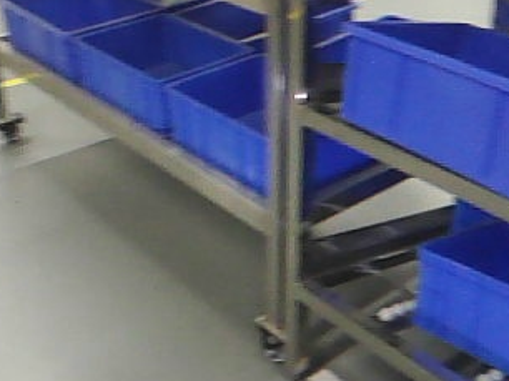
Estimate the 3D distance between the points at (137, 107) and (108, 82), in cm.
11.3
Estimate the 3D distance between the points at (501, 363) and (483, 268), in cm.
35.8
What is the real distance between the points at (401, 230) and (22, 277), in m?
1.022
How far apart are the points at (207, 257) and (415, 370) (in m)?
0.826
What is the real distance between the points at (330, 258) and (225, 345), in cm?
36.0
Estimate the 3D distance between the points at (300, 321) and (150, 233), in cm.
57.4
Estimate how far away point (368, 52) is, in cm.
134.1
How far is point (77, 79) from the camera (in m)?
2.226
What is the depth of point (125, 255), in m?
2.317
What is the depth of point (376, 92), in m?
1.345
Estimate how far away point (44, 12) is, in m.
2.771
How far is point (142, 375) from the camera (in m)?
1.875
